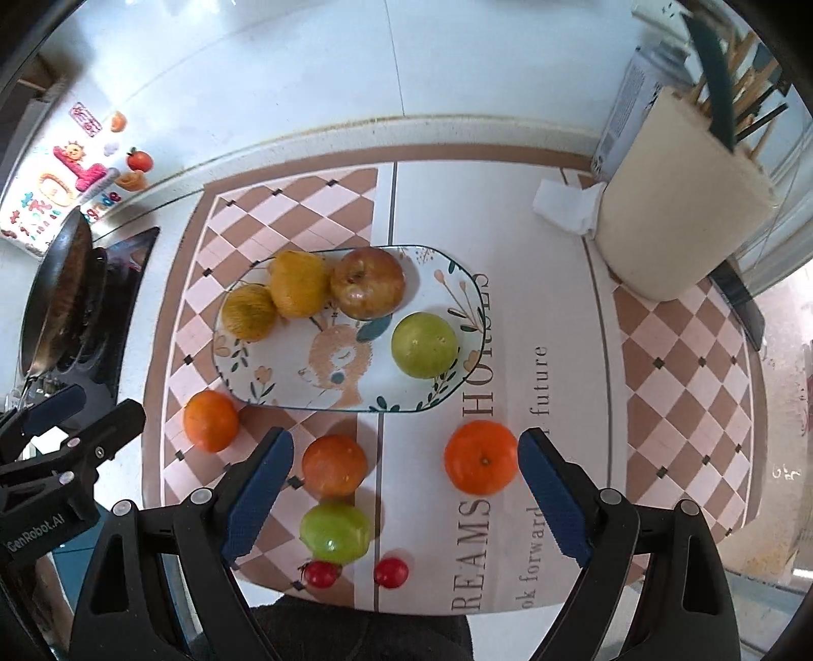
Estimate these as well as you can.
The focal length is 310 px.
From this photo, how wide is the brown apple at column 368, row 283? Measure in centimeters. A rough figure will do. Approximately 6 cm.
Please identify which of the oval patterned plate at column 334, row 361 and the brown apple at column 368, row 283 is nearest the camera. The brown apple.
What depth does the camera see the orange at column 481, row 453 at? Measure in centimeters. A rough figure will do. Approximately 22 cm.
